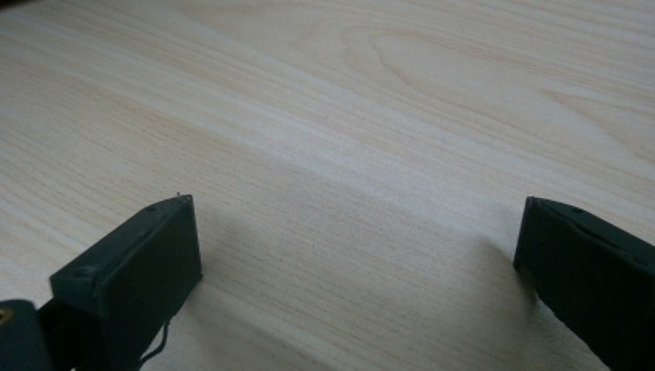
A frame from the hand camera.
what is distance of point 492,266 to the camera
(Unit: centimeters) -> Depth: 9.7 centimeters.
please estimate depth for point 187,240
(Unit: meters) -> It's 0.075 meters away.
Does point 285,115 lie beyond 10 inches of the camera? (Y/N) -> N
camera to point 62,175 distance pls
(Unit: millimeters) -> Depth: 112 millimeters.
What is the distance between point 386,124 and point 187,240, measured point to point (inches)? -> Somewhere around 3.1 inches.
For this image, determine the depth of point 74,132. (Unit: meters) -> Point 74,132 sits about 0.120 meters away.
